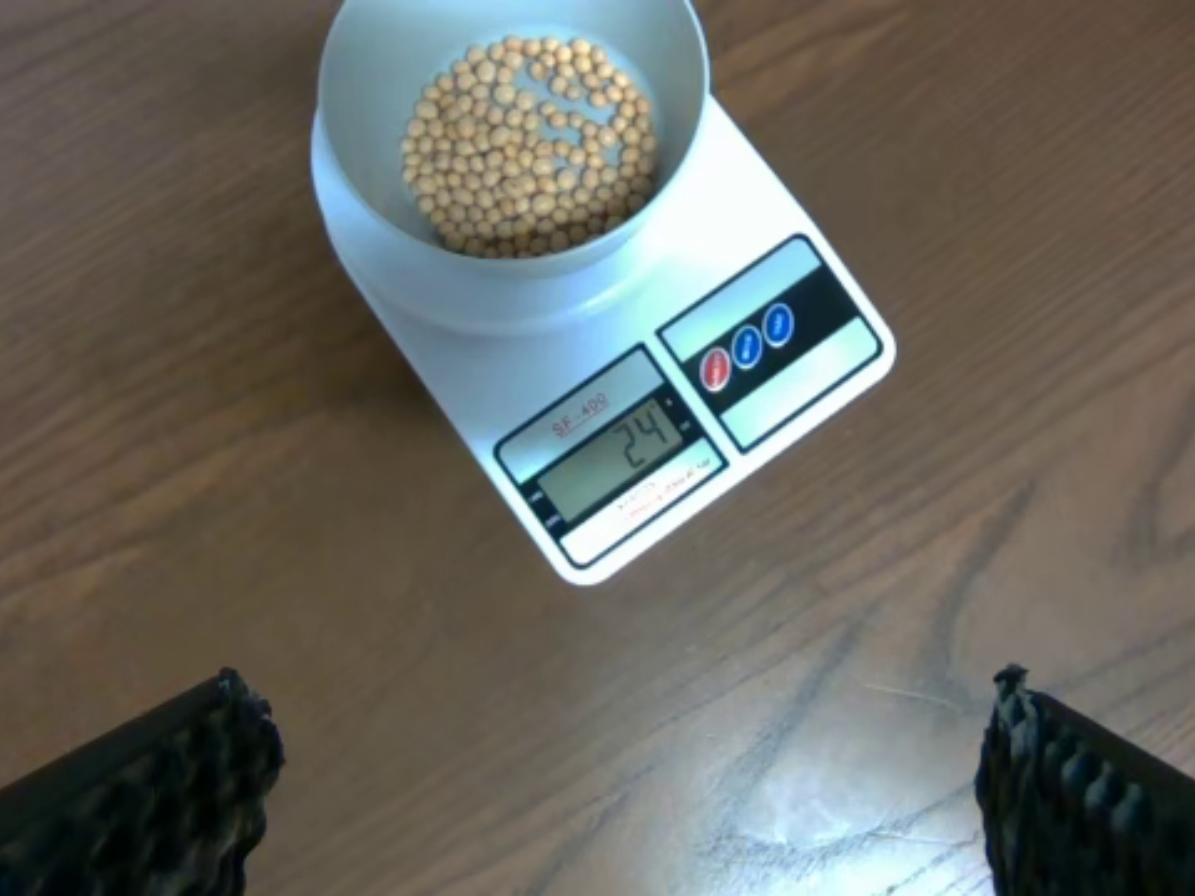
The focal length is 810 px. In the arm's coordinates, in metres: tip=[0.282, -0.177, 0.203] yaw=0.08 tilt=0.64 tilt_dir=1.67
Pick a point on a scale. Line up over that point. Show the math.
Scale: pixel (790, 374)
Going straight down, the gripper lands at: (637, 640)
Error right in the picture ~ 0.056 m
Error up in the picture ~ 0.098 m
Picture right, in the arm's axes = (cos(yaw), sin(yaw)) = (cos(0.08), sin(0.08)) = (0.997, 0.080)
Picture up, in the arm's axes = (-sin(yaw), cos(yaw)) = (-0.080, 0.997)
Move = error right * picture right + error up * picture up = 0.056 * (0.997, 0.080) + 0.098 * (-0.080, 0.997) = (0.048, 0.102) m
Target = tip + move = (0.282, -0.177) + (0.048, 0.102) = (0.330, -0.075) m
Distance to move = sqrt(0.048**2 + 0.102**2) = 0.113 m
Lined up before the move (within 0.02 m)? 0.113 >= 0.02, so no
